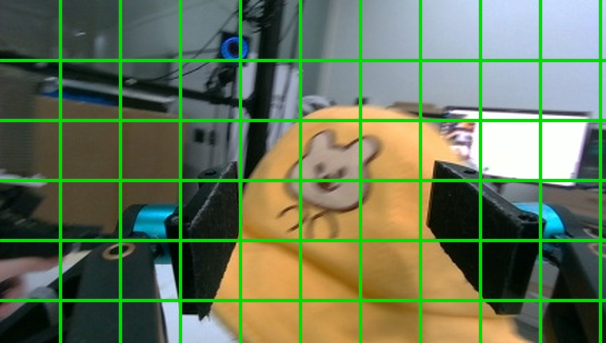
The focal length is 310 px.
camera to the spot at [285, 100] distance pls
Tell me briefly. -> Somewhere near 2.44m.
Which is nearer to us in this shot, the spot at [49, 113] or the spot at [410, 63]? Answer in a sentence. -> That would be the spot at [49, 113].
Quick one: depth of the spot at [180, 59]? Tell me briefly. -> 2.54m.
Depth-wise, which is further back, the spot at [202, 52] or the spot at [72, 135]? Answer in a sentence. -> The farther one is the spot at [202, 52].
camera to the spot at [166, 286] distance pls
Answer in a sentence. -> I'd say 0.48m.
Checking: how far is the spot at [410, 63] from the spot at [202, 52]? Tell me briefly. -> Approximately 1.99m.
